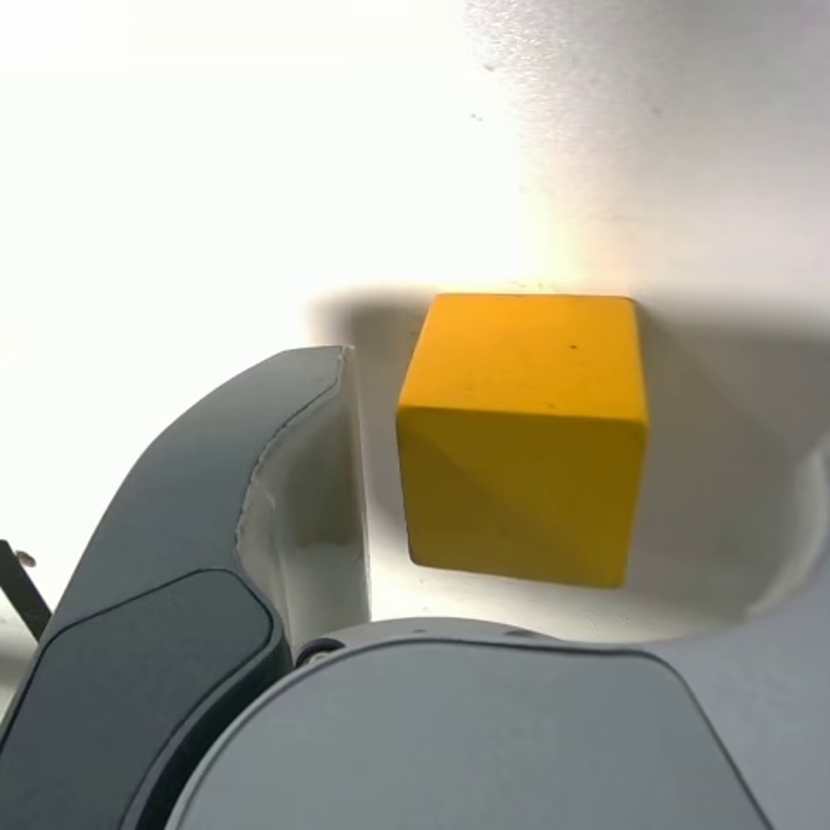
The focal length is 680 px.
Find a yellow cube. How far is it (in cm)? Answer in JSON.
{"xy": [521, 410], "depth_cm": 10.1}
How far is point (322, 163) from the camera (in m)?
0.13
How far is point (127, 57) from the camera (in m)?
0.13
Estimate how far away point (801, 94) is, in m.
0.10
